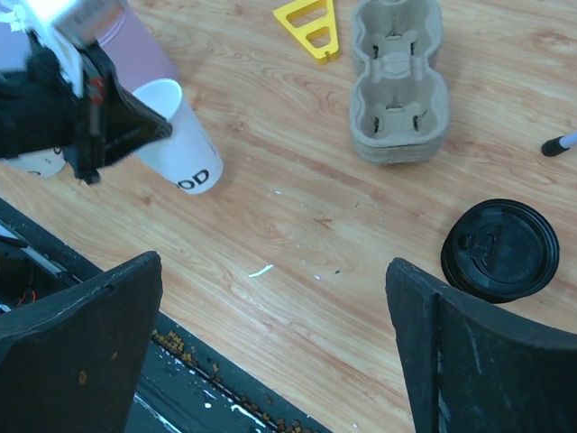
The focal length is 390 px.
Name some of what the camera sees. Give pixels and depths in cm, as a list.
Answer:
- cup (185, 149): 40.0 cm

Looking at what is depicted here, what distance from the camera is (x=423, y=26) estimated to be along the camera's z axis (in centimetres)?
46.9

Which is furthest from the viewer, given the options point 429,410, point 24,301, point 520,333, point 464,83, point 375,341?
point 24,301

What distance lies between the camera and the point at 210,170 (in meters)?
0.446

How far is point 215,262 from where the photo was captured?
50.8cm

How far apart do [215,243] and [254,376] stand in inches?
6.88

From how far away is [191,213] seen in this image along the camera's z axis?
53.9 cm

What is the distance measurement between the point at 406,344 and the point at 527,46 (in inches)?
21.09

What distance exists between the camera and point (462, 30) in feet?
1.736

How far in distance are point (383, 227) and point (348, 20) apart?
12.95 inches

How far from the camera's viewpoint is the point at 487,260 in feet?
1.187

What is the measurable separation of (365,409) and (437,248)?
19.5cm

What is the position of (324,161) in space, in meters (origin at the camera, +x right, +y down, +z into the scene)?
(0.047, -0.074, 0.517)

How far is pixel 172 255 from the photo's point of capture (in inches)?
20.69

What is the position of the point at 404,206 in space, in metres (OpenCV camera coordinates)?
(0.141, -0.013, 0.472)

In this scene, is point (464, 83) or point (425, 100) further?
point (464, 83)

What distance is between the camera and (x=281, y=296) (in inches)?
18.62

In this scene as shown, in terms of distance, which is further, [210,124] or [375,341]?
[210,124]
